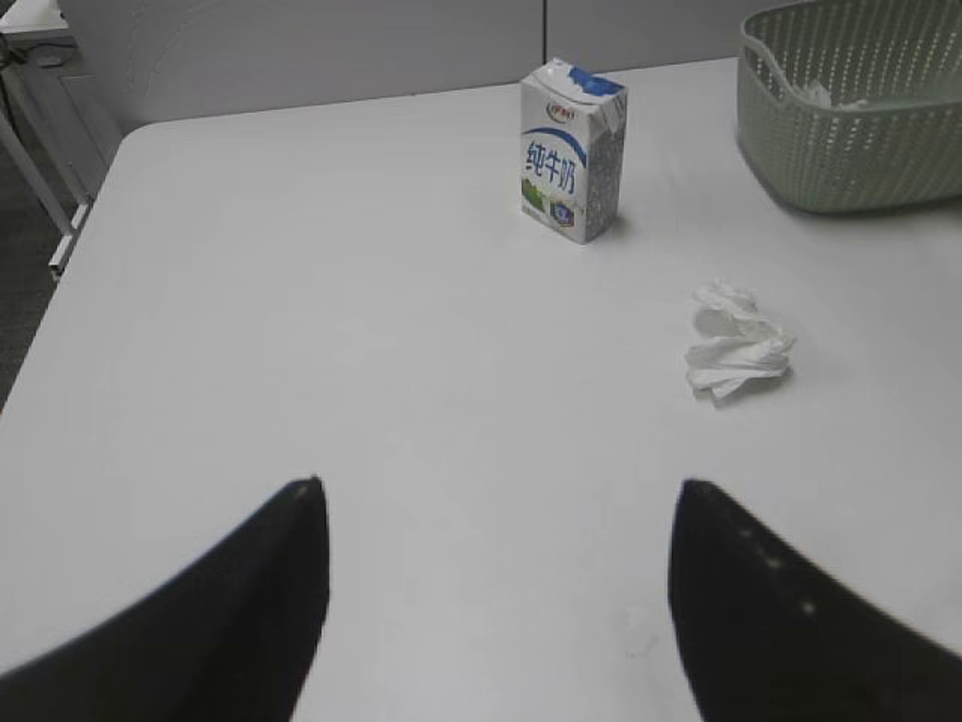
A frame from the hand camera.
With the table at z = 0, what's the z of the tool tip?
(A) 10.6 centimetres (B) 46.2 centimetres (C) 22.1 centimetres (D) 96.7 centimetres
C
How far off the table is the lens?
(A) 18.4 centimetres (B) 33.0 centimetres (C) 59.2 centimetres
B
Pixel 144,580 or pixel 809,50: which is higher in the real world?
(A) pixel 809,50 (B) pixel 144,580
A
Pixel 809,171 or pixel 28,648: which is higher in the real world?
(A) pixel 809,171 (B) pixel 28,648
A
